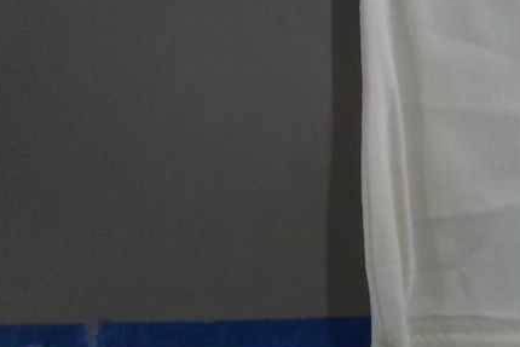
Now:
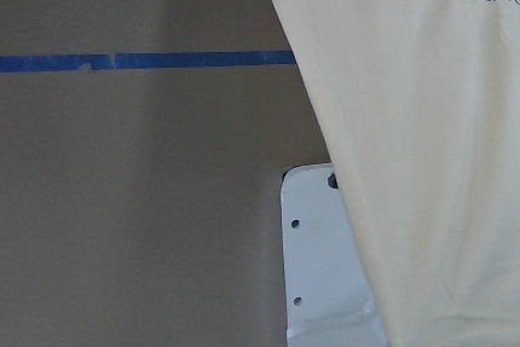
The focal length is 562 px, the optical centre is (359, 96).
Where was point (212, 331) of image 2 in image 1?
out of view
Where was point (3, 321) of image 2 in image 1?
out of view
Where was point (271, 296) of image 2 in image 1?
out of view
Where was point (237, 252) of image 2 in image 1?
out of view
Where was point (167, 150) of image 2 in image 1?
out of view
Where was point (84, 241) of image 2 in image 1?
out of view
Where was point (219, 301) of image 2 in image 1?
out of view
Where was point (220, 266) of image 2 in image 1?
out of view
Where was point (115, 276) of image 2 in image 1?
out of view
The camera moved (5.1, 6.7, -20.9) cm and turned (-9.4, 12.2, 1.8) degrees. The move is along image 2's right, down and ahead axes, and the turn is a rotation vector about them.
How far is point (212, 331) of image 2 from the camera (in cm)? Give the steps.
In image 1: out of view, so can't triangulate
Estimated depth ≈ 39.1 cm
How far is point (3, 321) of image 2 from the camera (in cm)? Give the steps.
In image 1: out of view, so can't triangulate
Estimated depth ≈ 34.8 cm
